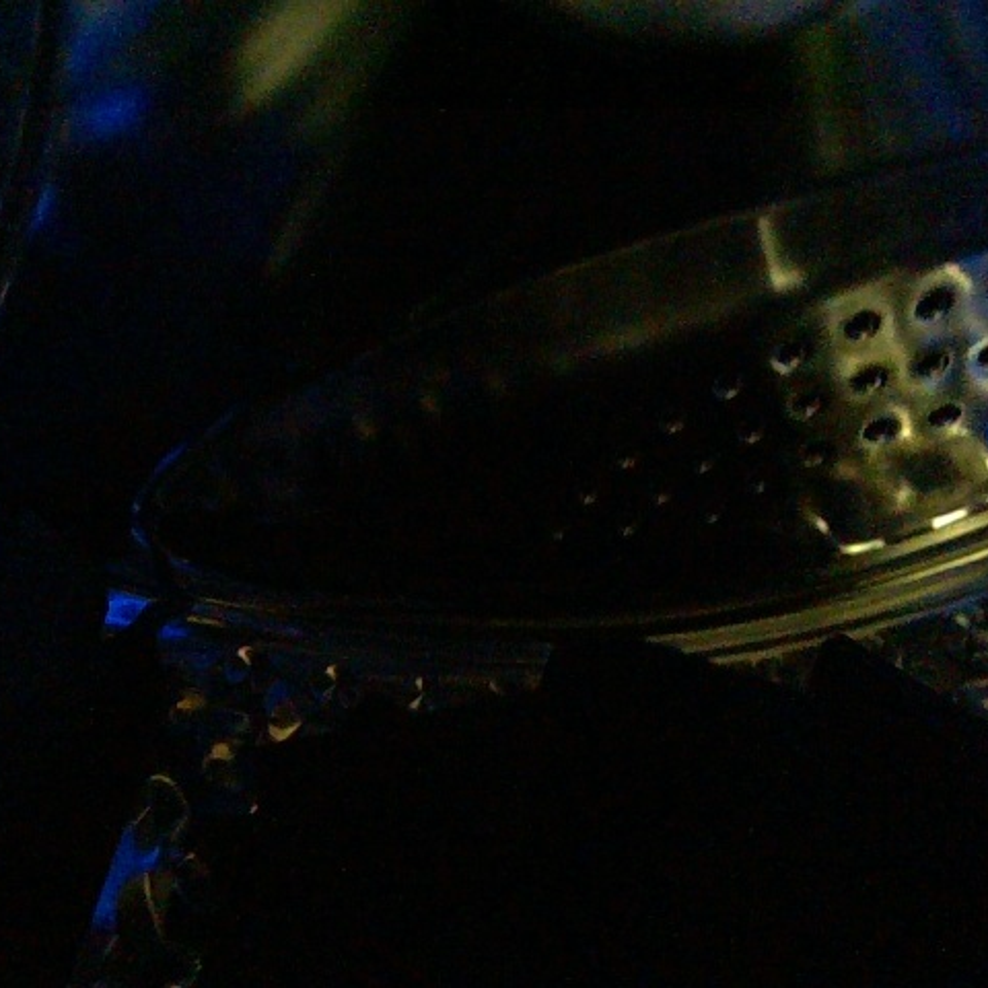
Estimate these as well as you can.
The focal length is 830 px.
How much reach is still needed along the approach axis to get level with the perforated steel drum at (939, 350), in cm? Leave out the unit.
13.8

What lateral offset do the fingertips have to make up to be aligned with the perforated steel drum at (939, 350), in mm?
right: 140

